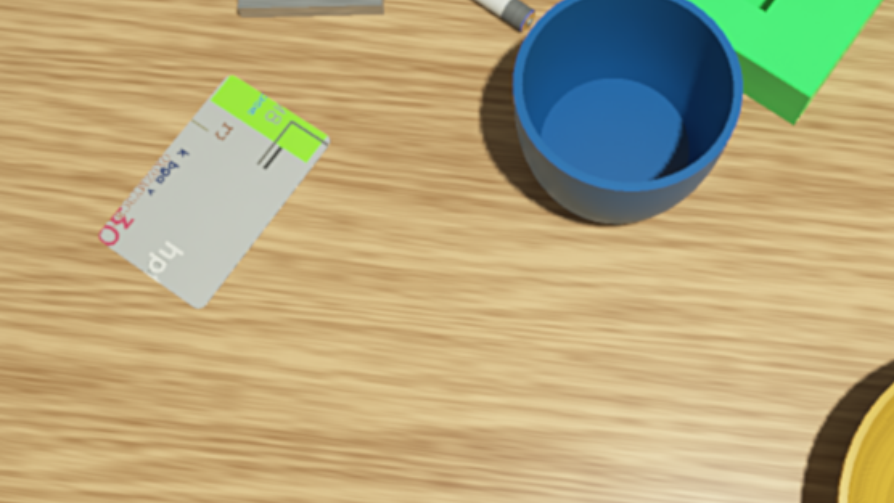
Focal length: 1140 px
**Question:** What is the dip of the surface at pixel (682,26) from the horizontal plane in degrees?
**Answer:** 89

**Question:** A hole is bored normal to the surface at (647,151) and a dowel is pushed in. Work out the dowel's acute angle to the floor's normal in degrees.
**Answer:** 0

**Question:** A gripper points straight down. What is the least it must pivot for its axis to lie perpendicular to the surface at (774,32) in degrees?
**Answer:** 0

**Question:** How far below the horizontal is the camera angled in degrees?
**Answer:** 73

